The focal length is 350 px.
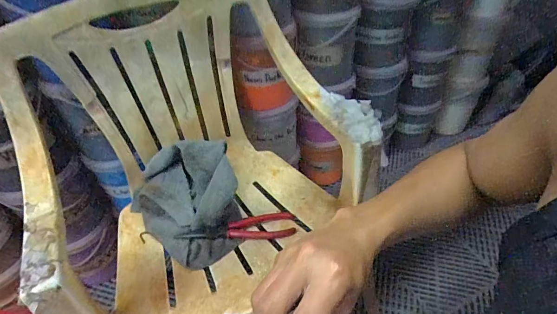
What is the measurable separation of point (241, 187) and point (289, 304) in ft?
1.369

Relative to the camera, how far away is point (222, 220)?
1.842ft

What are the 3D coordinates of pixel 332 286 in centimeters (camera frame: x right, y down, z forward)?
(3.7, 9.0, 24.1)

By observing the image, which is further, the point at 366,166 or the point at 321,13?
the point at 321,13

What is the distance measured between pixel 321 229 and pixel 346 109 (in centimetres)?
23.3

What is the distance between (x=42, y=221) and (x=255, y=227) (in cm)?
29.4

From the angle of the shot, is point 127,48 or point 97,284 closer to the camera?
point 127,48

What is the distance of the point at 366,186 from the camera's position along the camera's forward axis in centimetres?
52.4

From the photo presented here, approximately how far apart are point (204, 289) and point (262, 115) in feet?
1.283

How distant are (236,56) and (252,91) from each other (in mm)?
111

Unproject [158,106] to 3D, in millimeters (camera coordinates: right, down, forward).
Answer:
(-208, -88, 600)

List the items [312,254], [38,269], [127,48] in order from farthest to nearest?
[127,48] > [38,269] > [312,254]

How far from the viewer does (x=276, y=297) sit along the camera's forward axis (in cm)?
23.9

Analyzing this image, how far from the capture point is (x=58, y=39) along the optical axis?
0.491m

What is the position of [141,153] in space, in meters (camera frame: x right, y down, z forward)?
(-0.243, -0.006, 0.611)

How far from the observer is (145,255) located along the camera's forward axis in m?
0.536

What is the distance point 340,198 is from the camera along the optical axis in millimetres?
556

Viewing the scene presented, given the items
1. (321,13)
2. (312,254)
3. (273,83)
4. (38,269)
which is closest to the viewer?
(312,254)

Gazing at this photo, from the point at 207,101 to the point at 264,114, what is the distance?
0.146 metres

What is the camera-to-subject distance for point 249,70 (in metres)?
0.682

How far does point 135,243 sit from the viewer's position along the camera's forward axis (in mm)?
552

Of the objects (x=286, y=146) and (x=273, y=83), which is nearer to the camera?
(x=273, y=83)

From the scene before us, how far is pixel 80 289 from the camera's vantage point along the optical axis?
40.3cm
